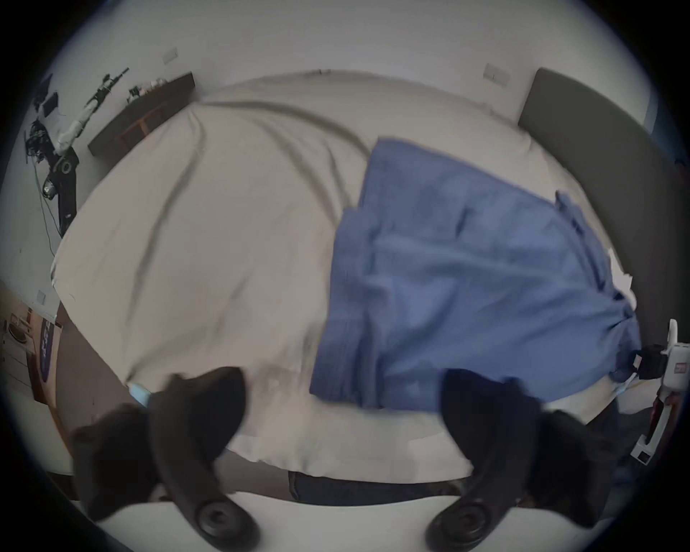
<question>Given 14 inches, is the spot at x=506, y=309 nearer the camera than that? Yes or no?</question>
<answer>Yes.</answer>
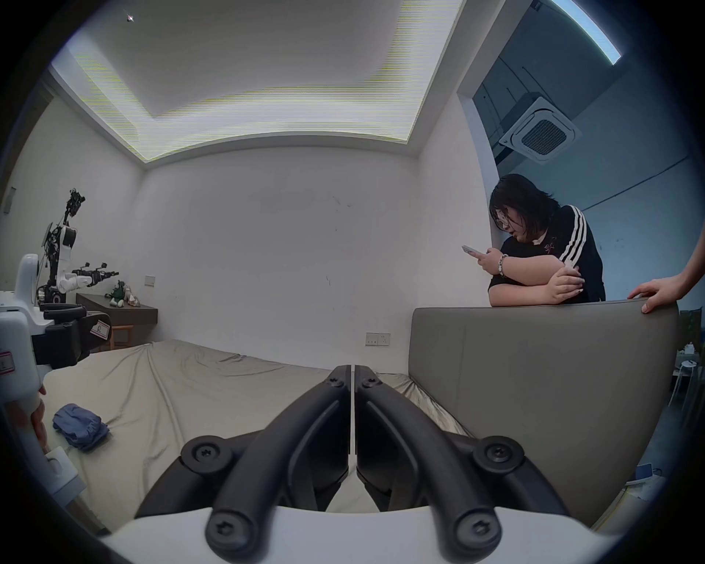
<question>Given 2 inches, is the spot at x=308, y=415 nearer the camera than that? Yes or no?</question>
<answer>No.</answer>
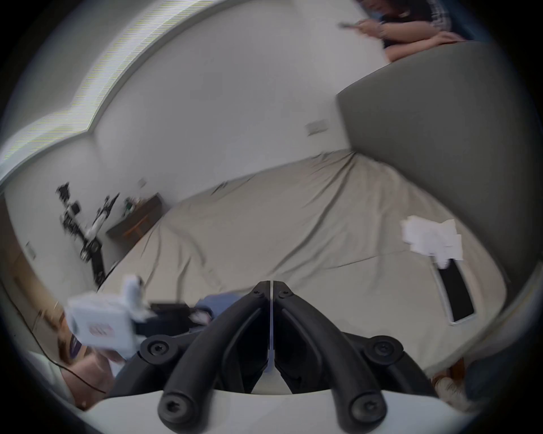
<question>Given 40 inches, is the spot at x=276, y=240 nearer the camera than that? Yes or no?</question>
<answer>Yes.</answer>
